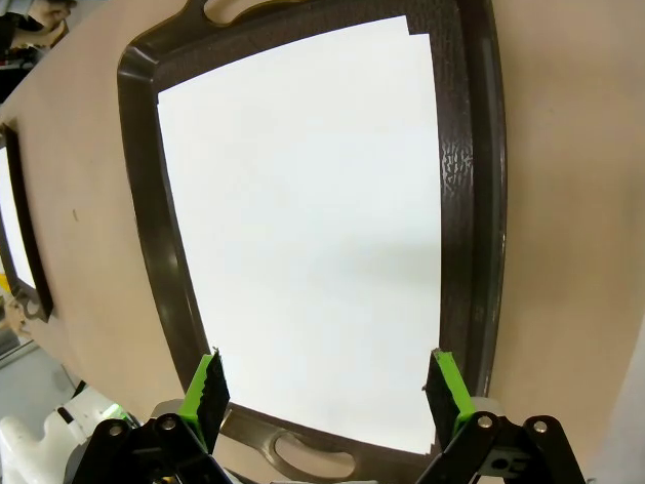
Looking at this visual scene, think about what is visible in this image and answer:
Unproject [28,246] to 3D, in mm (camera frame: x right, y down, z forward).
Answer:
(-531, 4, 518)

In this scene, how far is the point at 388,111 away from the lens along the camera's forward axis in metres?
0.20

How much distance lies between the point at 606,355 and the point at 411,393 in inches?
5.57

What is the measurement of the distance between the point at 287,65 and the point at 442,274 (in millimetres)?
163

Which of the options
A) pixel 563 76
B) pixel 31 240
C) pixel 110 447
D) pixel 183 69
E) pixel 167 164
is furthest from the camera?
pixel 31 240

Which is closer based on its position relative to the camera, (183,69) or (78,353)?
(183,69)

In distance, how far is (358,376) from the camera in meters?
0.27

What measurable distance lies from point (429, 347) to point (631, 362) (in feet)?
0.47

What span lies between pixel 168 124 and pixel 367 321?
0.22m

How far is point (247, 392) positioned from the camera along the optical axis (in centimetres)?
34.0

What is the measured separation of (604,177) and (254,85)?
0.737 ft

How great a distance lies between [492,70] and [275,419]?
340 millimetres

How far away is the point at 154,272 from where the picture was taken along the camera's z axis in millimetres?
313

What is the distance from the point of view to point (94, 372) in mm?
570

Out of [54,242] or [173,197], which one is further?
[54,242]

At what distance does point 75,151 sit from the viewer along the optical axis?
14.99 inches

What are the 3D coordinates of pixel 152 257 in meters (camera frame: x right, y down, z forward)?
(-0.153, 0.014, 0.310)

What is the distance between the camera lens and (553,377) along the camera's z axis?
0.20 metres

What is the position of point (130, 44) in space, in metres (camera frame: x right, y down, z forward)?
(-0.158, -0.164, 0.247)

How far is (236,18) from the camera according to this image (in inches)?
8.68

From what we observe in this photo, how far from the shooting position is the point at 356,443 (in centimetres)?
29.4

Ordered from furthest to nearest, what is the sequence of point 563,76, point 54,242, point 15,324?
point 15,324 → point 54,242 → point 563,76

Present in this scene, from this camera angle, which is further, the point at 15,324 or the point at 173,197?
the point at 15,324
